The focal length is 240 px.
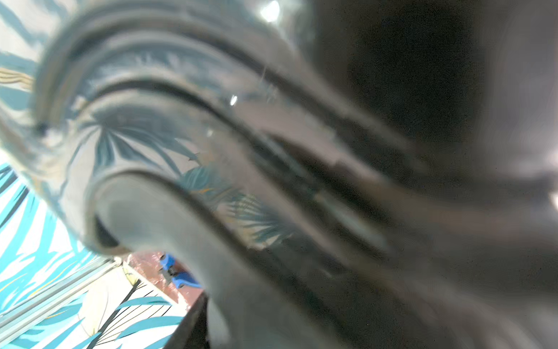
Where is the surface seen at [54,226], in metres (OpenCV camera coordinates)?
(-0.412, 0.088, 0.442)

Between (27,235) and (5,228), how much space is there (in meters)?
0.036

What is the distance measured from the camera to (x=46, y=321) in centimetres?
46.3

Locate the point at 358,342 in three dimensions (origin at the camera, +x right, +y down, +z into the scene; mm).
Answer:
(22, 43, 69)

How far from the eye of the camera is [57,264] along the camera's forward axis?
47.6 centimetres

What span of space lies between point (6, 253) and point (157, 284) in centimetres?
23.7

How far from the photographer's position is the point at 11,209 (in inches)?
14.78

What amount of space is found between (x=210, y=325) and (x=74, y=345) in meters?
0.562

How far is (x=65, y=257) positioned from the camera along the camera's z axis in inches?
19.10

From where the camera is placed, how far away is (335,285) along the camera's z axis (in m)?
0.060

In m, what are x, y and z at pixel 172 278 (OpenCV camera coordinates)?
(-0.180, 0.163, 0.415)

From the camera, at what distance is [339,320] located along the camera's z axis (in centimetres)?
7.2

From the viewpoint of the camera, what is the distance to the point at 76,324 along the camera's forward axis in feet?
1.548

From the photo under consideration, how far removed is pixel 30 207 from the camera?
396 millimetres

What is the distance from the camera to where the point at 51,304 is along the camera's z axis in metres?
0.472
